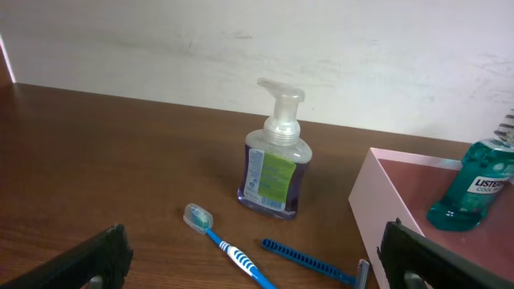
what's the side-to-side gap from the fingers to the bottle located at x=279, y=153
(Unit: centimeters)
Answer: 2.4 centimeters right
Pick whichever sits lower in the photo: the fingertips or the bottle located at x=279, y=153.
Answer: the fingertips
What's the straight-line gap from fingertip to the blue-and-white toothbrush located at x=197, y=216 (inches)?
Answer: 8.8 inches
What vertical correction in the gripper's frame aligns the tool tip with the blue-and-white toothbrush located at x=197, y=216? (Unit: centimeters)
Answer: 13.4 centimeters down
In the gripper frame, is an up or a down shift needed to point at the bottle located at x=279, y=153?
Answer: down
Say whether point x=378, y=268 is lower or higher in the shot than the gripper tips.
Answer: lower
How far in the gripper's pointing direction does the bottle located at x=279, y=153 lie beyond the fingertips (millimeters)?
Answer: 186 millimeters
